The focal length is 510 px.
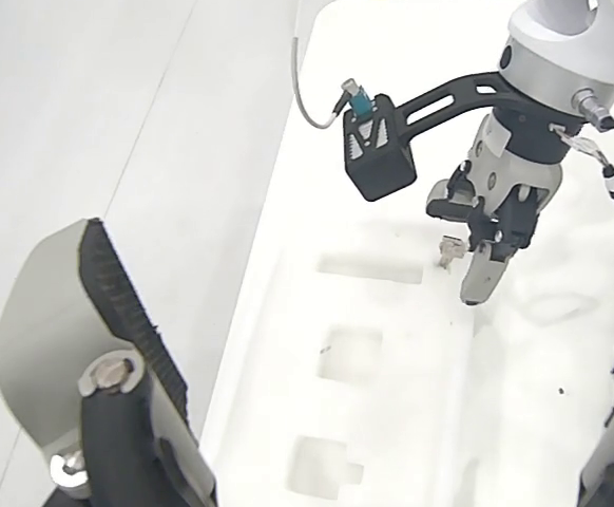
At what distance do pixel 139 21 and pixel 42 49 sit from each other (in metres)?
0.353

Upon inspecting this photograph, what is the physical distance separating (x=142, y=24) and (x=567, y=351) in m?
1.837

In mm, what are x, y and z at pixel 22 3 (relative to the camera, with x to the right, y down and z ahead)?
(-1096, -963, 2063)

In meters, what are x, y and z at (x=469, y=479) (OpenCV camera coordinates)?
(0.127, 0.178, 0.386)

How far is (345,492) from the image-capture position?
0.377 metres

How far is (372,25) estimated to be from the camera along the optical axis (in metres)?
0.671

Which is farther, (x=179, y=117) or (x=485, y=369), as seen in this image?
(x=179, y=117)

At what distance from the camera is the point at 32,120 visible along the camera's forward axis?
168.9cm

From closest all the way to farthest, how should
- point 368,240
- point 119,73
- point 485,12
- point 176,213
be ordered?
point 368,240 < point 485,12 < point 176,213 < point 119,73

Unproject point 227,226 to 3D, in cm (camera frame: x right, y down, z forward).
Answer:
(-19.6, -6.8, 131.5)

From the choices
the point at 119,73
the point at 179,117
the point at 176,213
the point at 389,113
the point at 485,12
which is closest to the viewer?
the point at 389,113

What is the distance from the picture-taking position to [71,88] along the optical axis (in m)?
1.732

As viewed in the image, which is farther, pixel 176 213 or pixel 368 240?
pixel 176 213

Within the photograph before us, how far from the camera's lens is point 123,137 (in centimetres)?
156.0

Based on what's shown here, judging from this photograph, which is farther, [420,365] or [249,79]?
[249,79]

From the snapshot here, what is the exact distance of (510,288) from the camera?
17.85 inches

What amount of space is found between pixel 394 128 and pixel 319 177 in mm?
279

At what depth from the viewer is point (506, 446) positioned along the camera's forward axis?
0.390 m

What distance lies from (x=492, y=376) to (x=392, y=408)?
0.310 feet

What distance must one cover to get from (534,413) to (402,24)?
51.8cm

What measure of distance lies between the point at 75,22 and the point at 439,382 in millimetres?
2013

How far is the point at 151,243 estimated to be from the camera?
4.411 feet

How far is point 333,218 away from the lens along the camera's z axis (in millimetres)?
503
